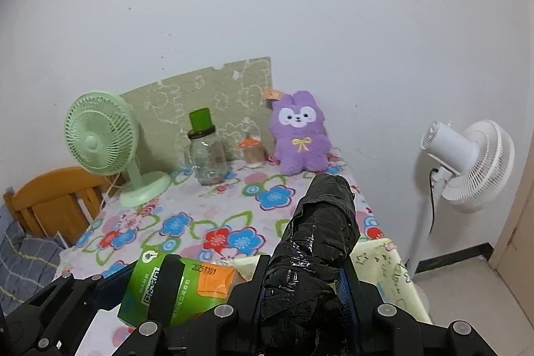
If someone looked at this image through the back of the sheet, on which side of the white fan at (x=477, y=158) would they see the purple plush at (x=297, y=119), left or right?
Right
If I poke the left side of the purple plush at (x=297, y=119), as seen in the image, does it move closer to the green lid at (x=200, y=117)?
No
Looking from the camera, should the label 'the green lid at (x=200, y=117) is on the left of the white fan at (x=477, y=158)' be rejected?
No
